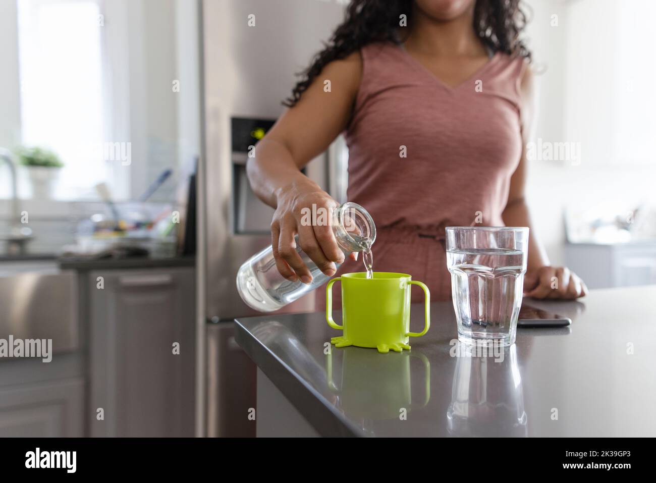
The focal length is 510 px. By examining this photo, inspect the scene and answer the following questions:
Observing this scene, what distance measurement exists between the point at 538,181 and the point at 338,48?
2.58 metres

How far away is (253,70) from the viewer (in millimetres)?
1648

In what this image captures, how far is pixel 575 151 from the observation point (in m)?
3.28

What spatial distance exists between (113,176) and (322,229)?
2.03 metres

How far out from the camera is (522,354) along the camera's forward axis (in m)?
0.57

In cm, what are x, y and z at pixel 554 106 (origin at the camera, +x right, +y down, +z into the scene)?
(148, -88, 330)

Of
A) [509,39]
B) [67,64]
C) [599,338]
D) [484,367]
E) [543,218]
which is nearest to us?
[484,367]

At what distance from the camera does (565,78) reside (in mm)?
3293

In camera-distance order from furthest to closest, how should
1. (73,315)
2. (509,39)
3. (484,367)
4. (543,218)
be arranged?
(543,218)
(73,315)
(509,39)
(484,367)

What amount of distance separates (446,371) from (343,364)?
0.10 metres

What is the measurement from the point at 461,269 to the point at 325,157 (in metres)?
1.24

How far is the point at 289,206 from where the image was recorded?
2.06 feet

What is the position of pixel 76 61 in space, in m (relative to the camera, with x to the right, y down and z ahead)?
(-1.12, -0.80, 2.24)

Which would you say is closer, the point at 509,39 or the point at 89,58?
the point at 509,39

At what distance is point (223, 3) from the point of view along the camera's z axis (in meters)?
1.60

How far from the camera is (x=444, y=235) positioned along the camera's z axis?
107 cm

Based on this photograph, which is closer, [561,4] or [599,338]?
[599,338]

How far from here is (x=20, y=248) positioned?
6.62ft

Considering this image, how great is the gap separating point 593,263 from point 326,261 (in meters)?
2.93

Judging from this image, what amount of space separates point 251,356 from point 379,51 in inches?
30.3

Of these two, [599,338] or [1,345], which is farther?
[1,345]

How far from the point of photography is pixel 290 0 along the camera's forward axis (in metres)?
1.73
